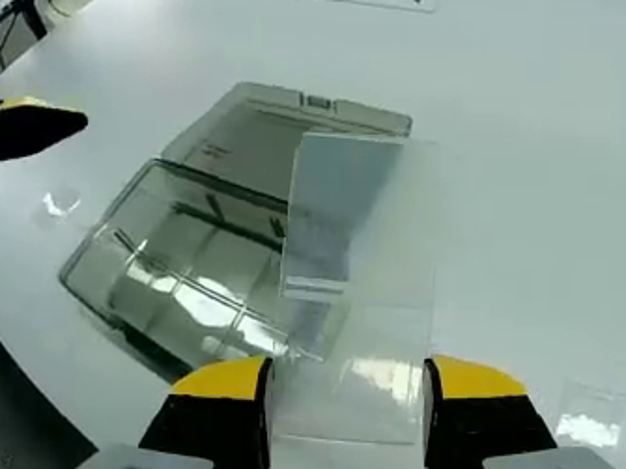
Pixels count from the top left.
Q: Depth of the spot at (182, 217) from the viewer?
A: Approximately 30.0 cm
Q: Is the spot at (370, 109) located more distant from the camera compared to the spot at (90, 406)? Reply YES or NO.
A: YES
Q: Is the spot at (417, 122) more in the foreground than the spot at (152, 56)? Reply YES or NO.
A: YES
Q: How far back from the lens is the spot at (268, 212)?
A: Approximately 25.6 cm
